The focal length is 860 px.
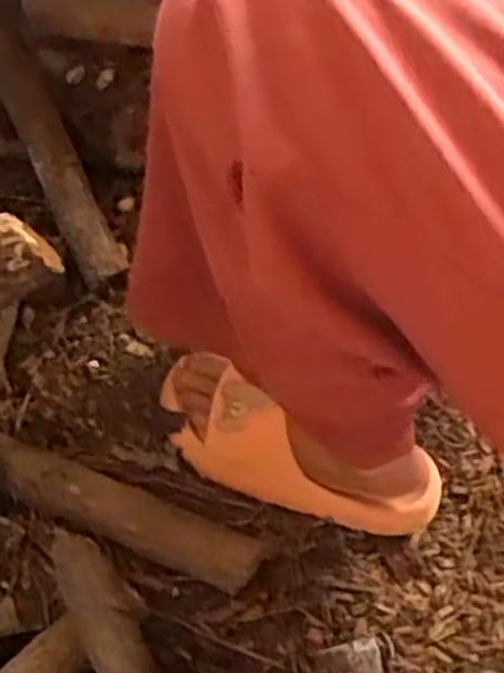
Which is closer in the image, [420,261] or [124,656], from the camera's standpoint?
[420,261]

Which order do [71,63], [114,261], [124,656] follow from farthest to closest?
[71,63] → [114,261] → [124,656]

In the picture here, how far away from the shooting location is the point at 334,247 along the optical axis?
1.275 feet

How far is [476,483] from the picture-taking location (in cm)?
81.3

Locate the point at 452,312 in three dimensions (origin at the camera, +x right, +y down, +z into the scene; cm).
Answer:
(8.7, -1.0, 37.8)

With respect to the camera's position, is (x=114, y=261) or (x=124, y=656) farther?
(x=114, y=261)

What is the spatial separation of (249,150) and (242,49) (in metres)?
0.040

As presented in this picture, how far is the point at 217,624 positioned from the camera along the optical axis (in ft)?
2.324

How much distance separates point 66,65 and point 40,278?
0.484m

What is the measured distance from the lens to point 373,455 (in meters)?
0.653

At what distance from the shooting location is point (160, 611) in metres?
0.706

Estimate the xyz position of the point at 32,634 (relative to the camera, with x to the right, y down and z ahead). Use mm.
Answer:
(-176, 240, 672)

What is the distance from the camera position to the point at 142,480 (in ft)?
2.448

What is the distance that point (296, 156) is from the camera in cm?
36.3

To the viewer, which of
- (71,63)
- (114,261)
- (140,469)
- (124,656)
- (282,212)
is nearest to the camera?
(282,212)

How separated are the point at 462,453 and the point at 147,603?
0.332 metres

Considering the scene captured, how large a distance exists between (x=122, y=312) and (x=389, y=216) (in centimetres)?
54.6

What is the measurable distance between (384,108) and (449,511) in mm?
535

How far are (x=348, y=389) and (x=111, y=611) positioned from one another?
0.857 ft

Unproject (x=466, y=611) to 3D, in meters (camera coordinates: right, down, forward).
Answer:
(0.191, 0.245, 0.751)

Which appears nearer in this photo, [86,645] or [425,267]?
[425,267]

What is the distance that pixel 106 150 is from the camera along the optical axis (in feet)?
3.195

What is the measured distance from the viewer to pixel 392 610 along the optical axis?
0.730 m
